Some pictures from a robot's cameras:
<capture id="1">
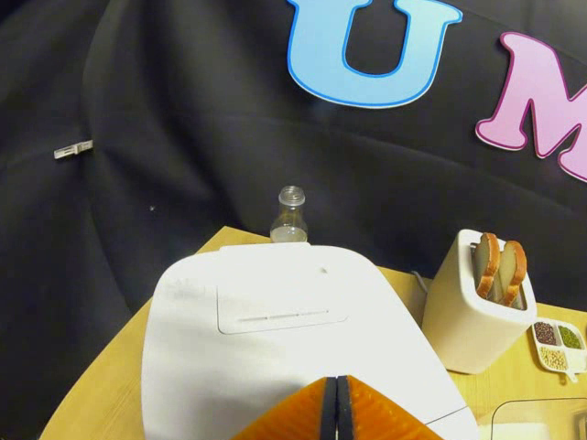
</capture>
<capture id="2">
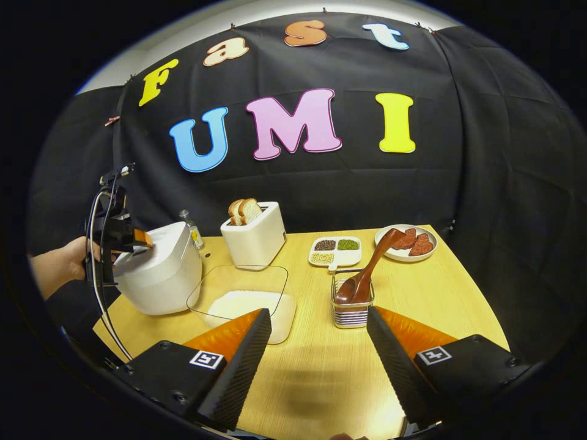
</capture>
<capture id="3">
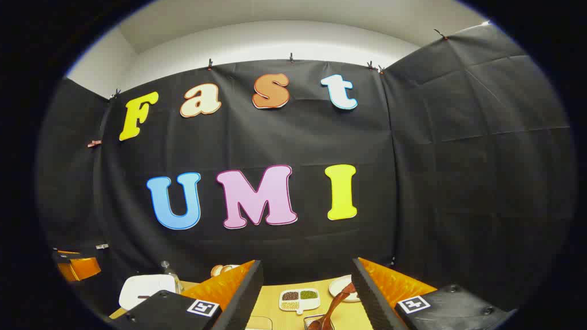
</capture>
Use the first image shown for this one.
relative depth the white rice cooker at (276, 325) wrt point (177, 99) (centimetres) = -31
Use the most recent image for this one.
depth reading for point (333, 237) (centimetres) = 85
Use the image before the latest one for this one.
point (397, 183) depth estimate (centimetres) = 73
